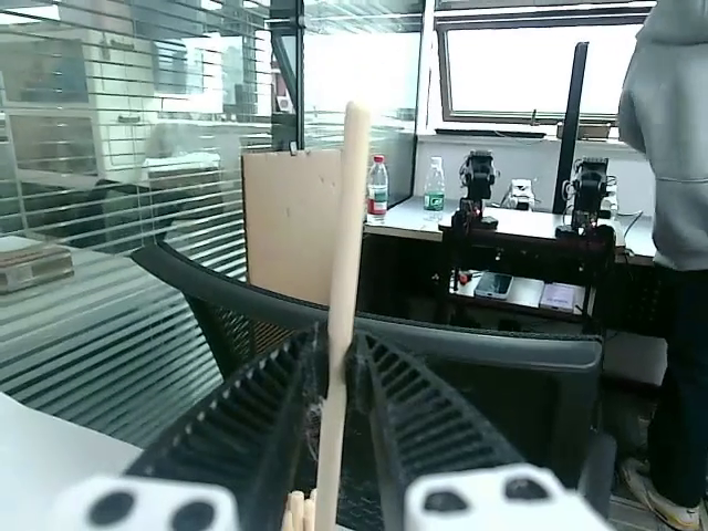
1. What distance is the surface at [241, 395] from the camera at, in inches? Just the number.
4.0
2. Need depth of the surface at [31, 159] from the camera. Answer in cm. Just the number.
76.1
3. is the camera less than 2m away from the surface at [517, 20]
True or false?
true
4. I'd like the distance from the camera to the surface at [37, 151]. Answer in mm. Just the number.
765
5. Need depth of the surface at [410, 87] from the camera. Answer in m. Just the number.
1.789
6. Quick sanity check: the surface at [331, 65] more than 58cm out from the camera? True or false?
true
